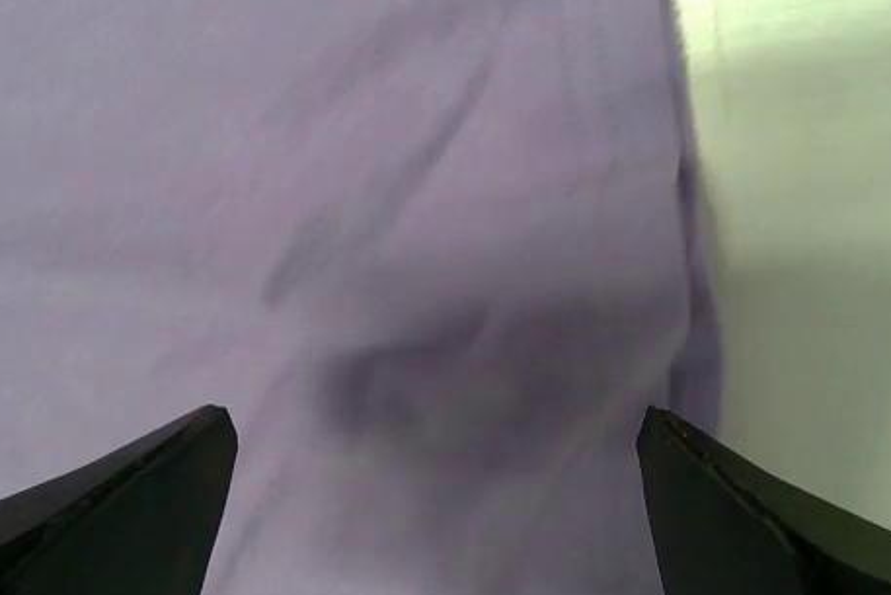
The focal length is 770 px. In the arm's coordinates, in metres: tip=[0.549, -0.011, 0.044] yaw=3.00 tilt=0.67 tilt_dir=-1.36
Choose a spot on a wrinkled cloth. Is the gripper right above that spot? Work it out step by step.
Wrinkled cloth: pixel (309, 147)
Spot straight below the gripper: (475, 380)
Error right in the image ≈ -0.039 m
Error up in the image ≈ 0.052 m
Image right, in the arm's axes = (cos(yaw), sin(yaw)) = (cos(3.00), sin(3.00)) = (-0.990, 0.141)
Image up, in the arm's axes = (-sin(yaw), cos(yaw)) = (-0.141, -0.990)
Move = error right × image right + error up × image up = -0.039 × (-0.990, 0.141) + 0.052 × (-0.141, -0.990) = (0.031, -0.057) m
New position = tip + move = (0.549, -0.011) + (0.031, -0.057) = (0.580, -0.068) m
Distance to move = √(0.031² + (-0.057)²) = 0.065 m
Lined up (within 0.02 m)? 0.065 ≥ 0.02, so no
